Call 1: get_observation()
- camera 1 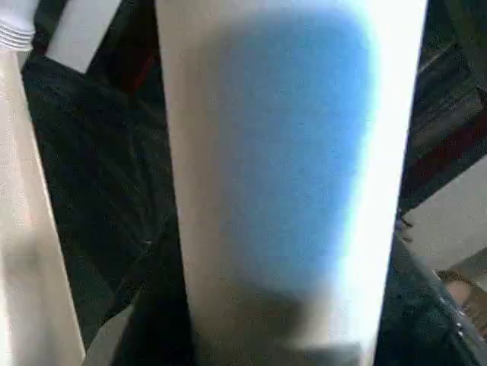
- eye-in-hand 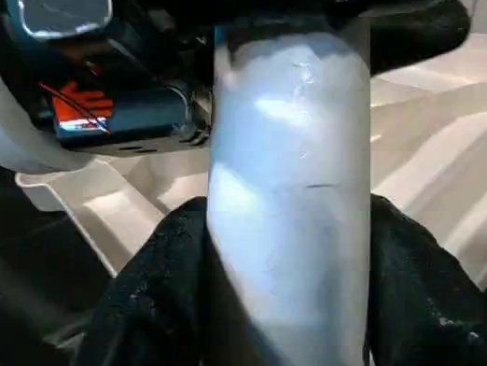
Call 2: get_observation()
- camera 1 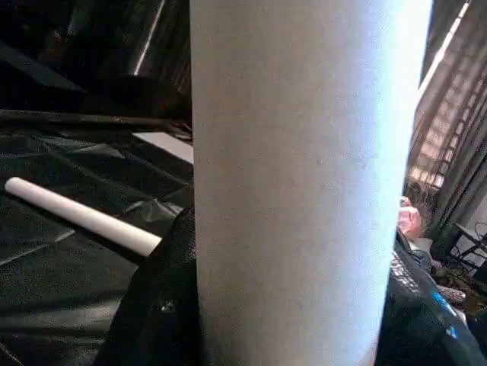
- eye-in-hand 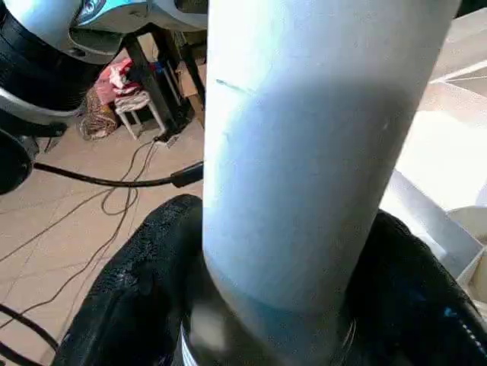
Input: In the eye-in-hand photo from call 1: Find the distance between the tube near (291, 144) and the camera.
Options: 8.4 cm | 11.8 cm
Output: 8.4 cm
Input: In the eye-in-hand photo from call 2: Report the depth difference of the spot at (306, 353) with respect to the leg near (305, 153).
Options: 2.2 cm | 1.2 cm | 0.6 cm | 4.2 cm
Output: 2.2 cm
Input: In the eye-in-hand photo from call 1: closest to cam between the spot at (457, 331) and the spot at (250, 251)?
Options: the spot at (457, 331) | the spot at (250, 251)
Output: the spot at (457, 331)
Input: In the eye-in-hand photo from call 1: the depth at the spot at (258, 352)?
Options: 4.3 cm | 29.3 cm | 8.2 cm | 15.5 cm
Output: 8.2 cm
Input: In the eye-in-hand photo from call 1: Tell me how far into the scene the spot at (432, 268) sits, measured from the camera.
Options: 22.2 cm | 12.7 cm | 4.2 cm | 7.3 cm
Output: 7.3 cm
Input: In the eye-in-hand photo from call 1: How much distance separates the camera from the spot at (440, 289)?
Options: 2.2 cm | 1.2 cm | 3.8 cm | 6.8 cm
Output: 6.8 cm
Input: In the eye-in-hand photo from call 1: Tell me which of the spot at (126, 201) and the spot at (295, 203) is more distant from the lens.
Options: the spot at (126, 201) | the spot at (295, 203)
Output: the spot at (126, 201)
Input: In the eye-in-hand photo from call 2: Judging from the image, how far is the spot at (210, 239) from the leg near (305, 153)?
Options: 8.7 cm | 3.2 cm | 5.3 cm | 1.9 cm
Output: 3.2 cm
